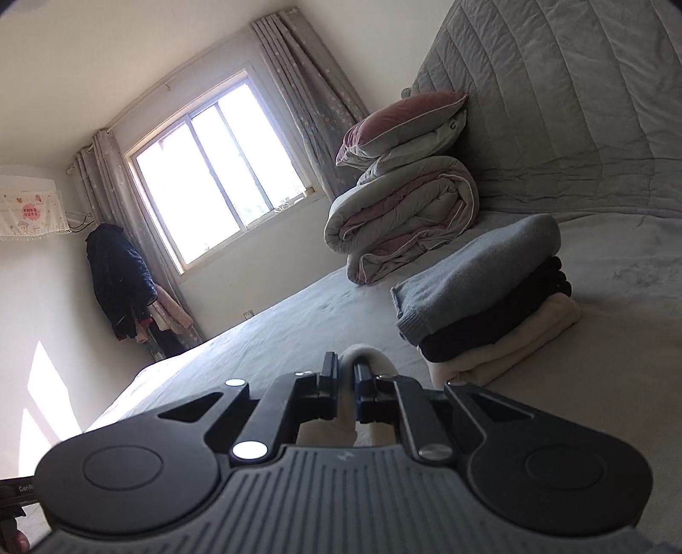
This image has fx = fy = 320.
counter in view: false
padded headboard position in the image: (576, 107)
